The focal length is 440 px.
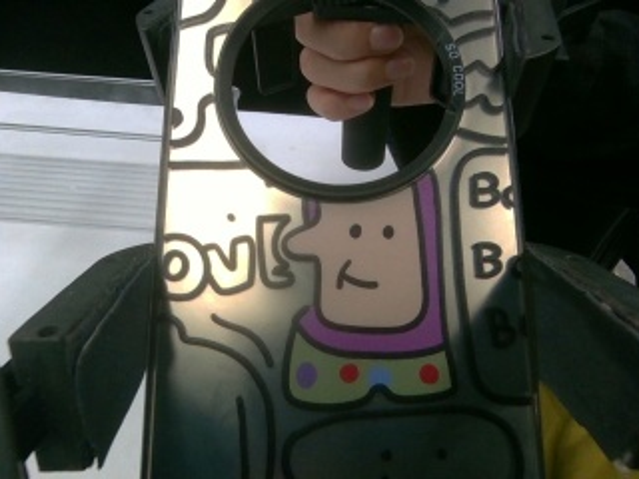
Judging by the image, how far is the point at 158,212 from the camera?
86mm

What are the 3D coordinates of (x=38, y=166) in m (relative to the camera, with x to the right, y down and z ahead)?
(-0.238, -0.062, 0.351)

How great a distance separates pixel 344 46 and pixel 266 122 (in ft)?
1.058

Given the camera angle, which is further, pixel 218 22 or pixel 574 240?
pixel 574 240

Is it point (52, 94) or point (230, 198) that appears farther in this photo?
point (52, 94)

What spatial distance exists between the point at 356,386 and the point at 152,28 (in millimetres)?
109

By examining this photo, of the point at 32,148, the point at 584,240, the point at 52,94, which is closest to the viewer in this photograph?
the point at 52,94

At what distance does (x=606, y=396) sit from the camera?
0.067 m

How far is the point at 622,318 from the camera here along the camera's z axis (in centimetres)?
6.3

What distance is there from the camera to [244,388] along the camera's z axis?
0.079 meters

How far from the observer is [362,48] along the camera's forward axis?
176 millimetres

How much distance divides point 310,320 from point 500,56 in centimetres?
7.1

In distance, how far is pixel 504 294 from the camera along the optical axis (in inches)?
3.35

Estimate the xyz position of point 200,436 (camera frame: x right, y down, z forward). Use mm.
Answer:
(-22, 36, 77)

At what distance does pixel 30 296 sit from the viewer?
23.9 centimetres

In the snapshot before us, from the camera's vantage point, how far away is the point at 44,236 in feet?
0.926

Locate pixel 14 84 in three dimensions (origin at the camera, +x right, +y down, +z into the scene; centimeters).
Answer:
(-23.7, -12.0, 32.1)

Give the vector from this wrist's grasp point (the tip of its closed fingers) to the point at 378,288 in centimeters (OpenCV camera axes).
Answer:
(0.8, 0.2, -3.0)

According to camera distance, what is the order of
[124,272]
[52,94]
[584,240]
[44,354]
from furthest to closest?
[584,240] → [52,94] → [124,272] → [44,354]

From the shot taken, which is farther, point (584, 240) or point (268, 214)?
point (584, 240)

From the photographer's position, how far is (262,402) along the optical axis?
3.10 inches

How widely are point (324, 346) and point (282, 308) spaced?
11mm

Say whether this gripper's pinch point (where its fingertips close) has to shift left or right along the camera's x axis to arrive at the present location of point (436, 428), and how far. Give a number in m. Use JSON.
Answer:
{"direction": "right", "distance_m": 0.018}

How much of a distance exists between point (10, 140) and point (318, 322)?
0.426 m

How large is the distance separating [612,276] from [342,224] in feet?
0.154

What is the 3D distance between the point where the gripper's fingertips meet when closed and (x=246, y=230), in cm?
3.5

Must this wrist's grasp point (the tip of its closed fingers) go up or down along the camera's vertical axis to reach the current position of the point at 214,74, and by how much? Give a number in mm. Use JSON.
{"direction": "up", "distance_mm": 43}
